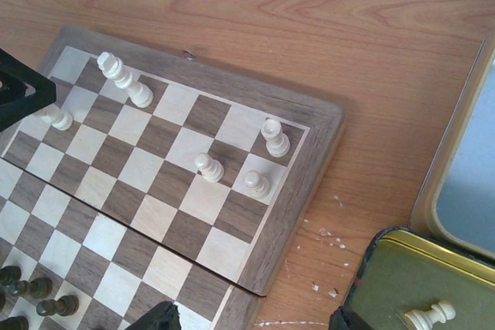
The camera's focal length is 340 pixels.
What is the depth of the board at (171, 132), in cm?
27.1
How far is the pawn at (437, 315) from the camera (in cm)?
20.8
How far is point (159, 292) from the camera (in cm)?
23.7
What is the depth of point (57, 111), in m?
0.279
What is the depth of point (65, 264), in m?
0.261
